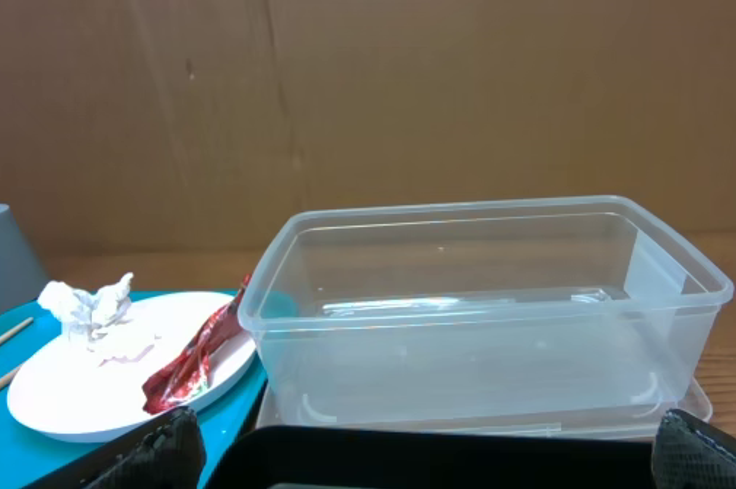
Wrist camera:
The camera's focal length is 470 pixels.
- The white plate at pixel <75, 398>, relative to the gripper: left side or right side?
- left
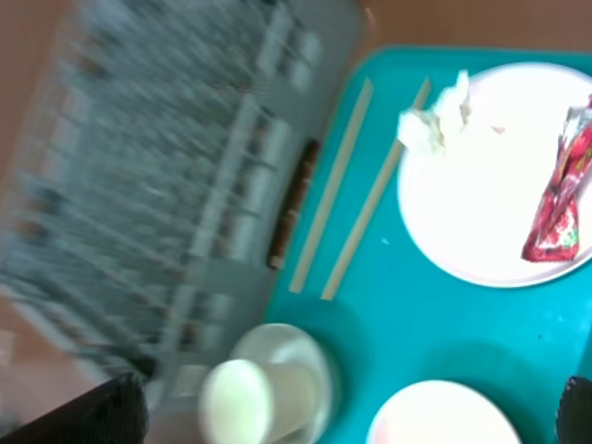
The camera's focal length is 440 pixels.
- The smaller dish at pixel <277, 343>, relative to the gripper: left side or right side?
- left
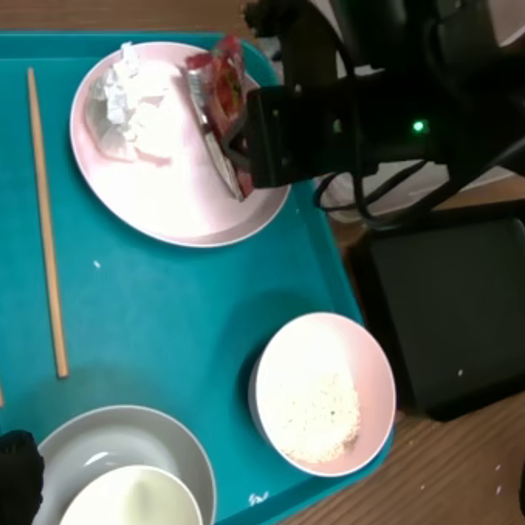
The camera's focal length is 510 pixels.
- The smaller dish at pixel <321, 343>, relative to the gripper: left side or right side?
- right
